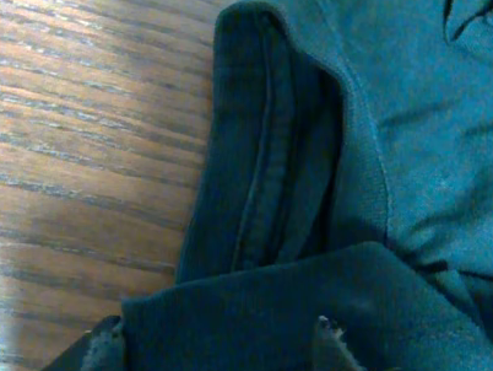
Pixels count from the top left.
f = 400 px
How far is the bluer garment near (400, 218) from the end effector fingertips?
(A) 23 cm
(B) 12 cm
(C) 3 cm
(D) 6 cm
(D)
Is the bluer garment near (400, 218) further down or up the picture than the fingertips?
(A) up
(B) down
(A)
